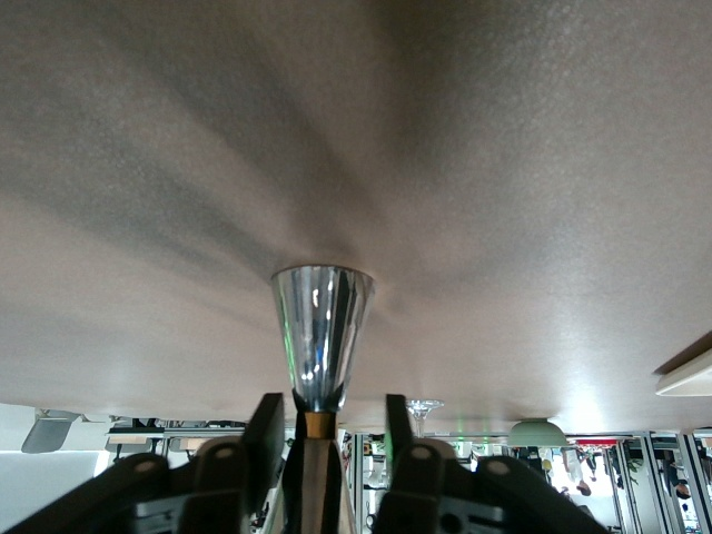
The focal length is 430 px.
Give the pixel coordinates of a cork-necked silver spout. <320, 332>
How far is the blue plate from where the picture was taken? not in the image
